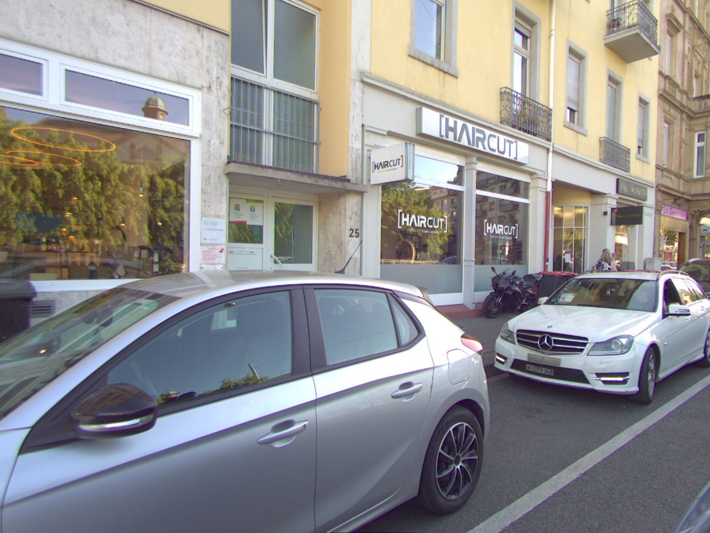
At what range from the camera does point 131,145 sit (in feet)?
30.8

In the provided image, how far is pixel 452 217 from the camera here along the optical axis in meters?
9.93

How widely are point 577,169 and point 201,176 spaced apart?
11.4m

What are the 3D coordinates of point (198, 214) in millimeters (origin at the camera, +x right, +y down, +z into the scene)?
(-2157, -692, 6133)

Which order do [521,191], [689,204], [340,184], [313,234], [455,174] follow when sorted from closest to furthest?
[340,184], [313,234], [455,174], [521,191], [689,204]

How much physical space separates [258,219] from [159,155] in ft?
7.02

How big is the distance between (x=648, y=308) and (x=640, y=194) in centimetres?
1369

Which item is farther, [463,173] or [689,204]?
[689,204]

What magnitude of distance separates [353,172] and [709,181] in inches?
820

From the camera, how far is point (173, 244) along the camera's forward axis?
7.23 metres

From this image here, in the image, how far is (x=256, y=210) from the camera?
7.57 metres

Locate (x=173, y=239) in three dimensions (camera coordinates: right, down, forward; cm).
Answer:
(-295, -42, 727)

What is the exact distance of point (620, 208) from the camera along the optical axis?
1477cm

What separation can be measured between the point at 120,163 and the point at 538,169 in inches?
410

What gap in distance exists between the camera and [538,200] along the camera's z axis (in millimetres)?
11855

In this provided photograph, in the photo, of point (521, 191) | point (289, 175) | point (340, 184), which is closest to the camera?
point (289, 175)

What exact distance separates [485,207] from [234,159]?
10239 millimetres

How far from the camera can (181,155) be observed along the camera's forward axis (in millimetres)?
6834

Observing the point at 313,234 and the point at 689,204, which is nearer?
the point at 313,234

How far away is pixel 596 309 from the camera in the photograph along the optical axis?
5.34 m

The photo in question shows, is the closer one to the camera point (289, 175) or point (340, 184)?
point (289, 175)

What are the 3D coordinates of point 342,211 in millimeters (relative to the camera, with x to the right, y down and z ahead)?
(-217, -944, 7801)

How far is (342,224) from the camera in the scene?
7.81 metres
